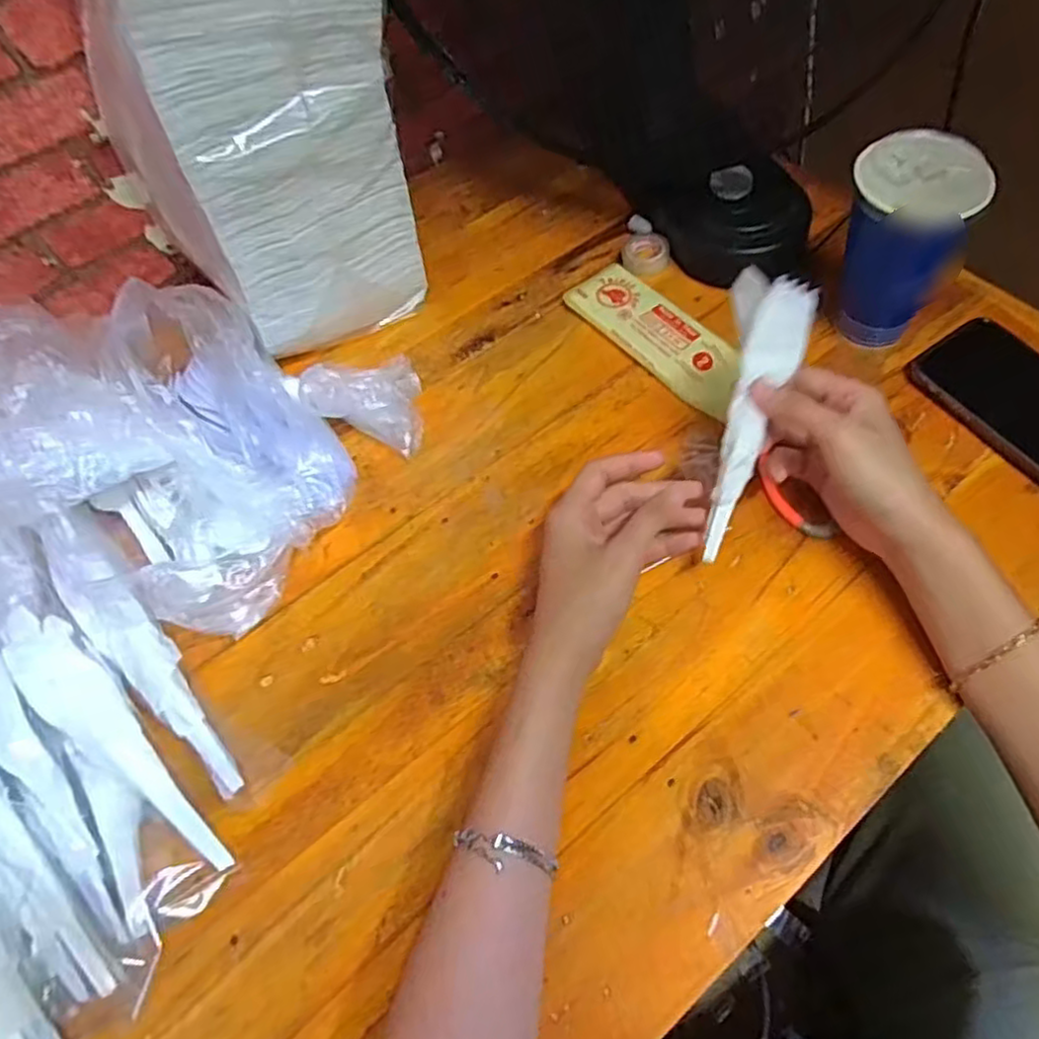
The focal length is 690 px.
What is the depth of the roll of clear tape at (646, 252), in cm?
54.5
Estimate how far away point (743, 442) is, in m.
0.385
